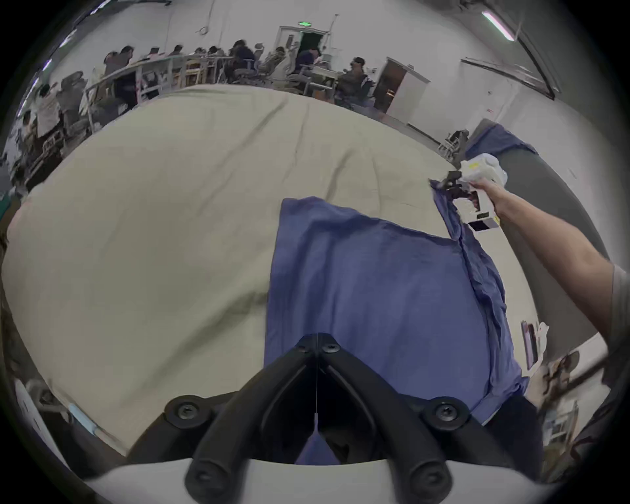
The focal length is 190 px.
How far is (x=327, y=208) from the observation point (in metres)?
0.269

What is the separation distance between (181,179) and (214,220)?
0.376 feet

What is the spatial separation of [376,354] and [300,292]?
10.7 centimetres

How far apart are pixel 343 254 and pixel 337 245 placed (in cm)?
1.4

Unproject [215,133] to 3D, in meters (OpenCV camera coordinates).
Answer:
(-0.232, -0.278, 0.337)

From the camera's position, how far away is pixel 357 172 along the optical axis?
385 millimetres

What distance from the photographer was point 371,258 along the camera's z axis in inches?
9.89

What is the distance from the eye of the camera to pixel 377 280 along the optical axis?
232 mm

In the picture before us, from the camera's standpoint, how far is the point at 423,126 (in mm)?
5362

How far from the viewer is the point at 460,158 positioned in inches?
39.72

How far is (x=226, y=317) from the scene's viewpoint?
156 millimetres

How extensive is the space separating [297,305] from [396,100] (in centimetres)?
773.5

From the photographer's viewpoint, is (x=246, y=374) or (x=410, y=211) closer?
(x=246, y=374)

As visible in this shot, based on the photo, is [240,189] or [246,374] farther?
[240,189]

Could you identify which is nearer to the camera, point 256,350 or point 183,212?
point 256,350

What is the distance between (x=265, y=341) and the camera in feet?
0.509

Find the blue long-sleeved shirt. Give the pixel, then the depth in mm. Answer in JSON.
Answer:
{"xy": [379, 294], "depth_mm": 220}

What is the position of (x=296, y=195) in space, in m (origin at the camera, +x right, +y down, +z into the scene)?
(-0.029, -0.088, 0.279)
